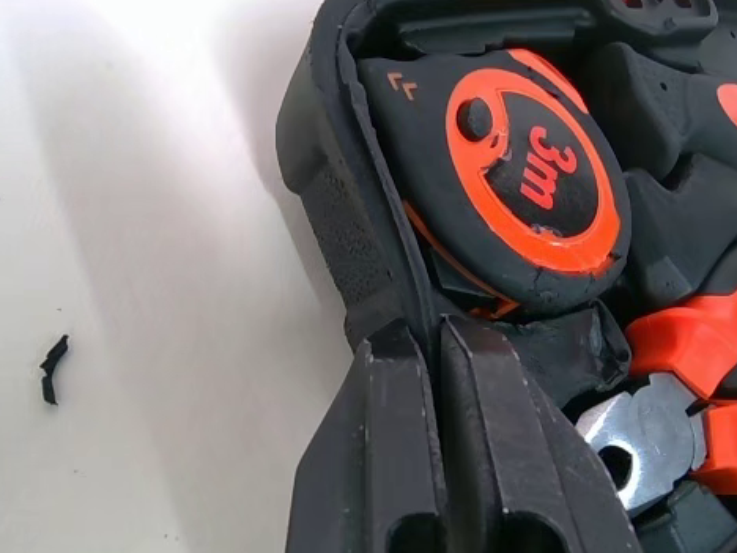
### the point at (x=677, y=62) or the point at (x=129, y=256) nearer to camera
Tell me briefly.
The point at (x=129, y=256) is closer to the camera.

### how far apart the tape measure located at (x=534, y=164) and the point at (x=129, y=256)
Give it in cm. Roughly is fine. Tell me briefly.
~8 cm

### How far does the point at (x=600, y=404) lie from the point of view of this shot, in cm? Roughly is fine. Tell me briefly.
12 cm from the camera.

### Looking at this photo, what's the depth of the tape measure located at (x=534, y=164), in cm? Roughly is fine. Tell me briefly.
It's 12 cm away.

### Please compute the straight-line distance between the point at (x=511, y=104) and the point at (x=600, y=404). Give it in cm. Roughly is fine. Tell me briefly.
Looks like 6 cm.

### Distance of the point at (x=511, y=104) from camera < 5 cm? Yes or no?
no

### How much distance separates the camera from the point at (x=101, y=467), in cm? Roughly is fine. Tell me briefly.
11 cm.

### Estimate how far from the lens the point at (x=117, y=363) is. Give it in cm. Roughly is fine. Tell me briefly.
Its depth is about 11 cm.

